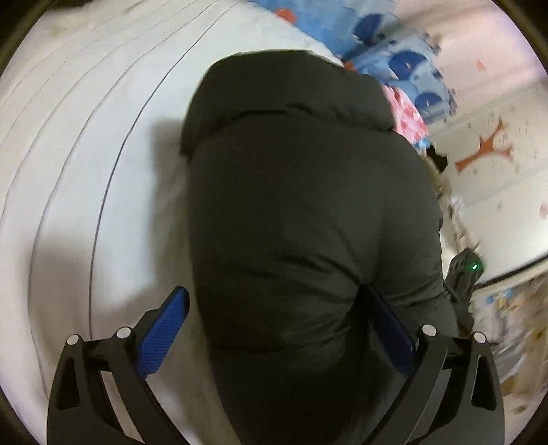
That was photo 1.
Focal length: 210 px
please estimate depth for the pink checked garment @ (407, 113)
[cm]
76.8 cm
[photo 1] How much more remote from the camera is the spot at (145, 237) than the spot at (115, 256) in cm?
2.1 cm
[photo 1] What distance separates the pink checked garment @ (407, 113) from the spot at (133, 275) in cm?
116.0 cm
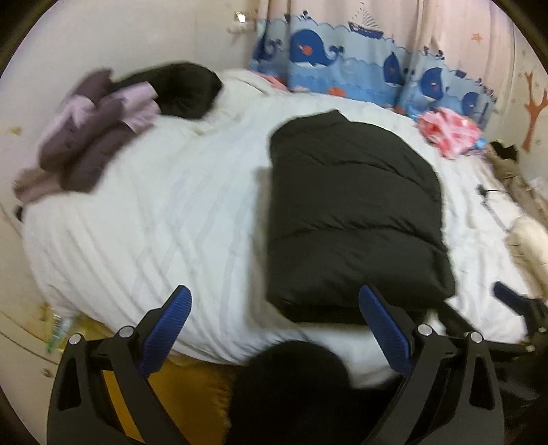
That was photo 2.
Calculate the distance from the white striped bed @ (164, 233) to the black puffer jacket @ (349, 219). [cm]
28.2 cm
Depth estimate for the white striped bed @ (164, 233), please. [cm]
31.6 cm
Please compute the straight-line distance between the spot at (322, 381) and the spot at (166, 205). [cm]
37.9 cm
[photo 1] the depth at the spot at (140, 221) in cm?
14.8 cm
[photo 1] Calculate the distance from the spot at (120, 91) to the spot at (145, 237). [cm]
19.1 cm
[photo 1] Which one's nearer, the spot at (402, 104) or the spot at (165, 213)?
the spot at (165, 213)
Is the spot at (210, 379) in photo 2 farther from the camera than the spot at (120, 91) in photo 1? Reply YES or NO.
YES
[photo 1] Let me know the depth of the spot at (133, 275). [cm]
13.1 cm
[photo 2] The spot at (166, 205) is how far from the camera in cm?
36.7 cm
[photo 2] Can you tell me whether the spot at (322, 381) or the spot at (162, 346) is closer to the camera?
the spot at (162, 346)
